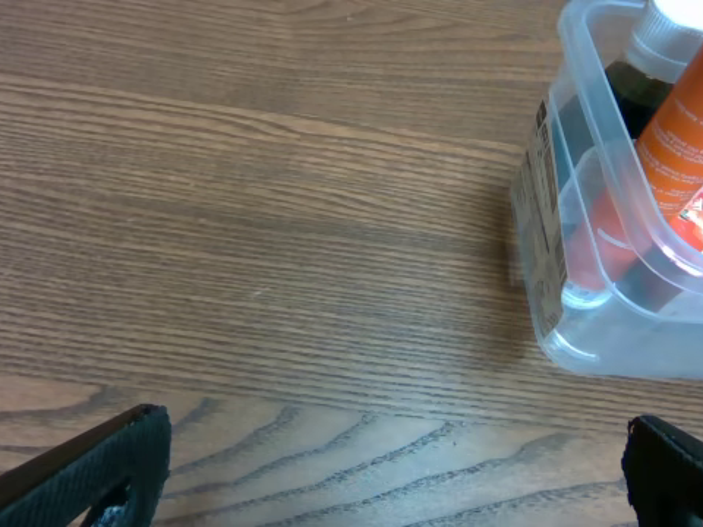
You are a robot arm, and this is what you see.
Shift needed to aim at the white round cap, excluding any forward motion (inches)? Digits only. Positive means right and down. [3.8, -3.0]
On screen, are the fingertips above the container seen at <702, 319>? no
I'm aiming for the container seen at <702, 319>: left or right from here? right
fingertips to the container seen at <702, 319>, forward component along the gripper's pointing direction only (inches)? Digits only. 2.9
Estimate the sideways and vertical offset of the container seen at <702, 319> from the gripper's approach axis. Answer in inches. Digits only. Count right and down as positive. [4.4, 0.8]
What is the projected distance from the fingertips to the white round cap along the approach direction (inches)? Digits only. 4.4
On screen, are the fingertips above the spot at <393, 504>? yes
